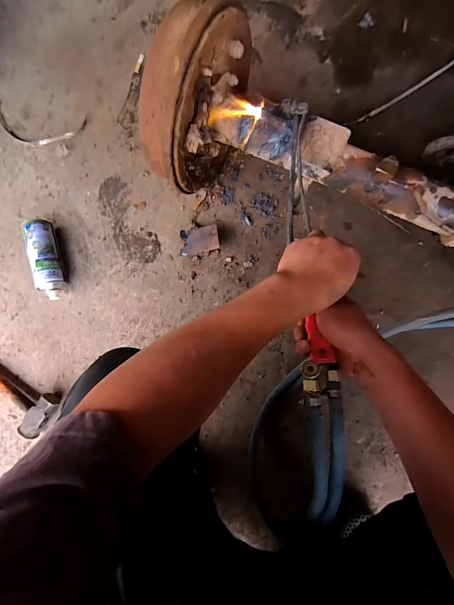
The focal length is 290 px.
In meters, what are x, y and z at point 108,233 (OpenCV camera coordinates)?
(-0.293, -0.170, 0.721)

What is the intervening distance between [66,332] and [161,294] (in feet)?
0.810

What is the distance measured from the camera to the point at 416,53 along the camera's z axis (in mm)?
700

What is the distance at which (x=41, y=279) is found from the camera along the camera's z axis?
0.653 metres

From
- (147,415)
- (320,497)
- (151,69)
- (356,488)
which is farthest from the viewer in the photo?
(356,488)

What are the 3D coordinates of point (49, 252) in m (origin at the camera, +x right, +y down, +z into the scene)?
(-0.407, -0.114, 0.672)

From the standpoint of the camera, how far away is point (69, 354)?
0.695m

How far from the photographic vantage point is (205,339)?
0.275 m

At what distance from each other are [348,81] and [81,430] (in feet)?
2.944

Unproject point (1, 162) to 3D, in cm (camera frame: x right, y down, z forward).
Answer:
(-56.9, -35.4, 74.0)

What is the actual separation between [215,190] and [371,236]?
38.2 centimetres

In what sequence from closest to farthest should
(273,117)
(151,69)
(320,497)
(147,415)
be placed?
(147,415), (320,497), (151,69), (273,117)

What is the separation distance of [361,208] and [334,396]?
1.621 ft

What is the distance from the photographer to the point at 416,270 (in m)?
0.659

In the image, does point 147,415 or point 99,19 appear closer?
point 147,415

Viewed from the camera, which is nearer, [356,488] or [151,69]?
[151,69]

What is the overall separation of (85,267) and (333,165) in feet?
1.938

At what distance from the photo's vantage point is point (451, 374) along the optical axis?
2.093 feet

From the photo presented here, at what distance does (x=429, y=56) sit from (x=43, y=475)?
104.9 centimetres

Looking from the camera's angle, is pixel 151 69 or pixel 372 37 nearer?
pixel 151 69

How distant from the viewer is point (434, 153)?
25.61 inches

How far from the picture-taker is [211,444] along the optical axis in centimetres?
65.5

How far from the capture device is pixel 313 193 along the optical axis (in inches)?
27.76
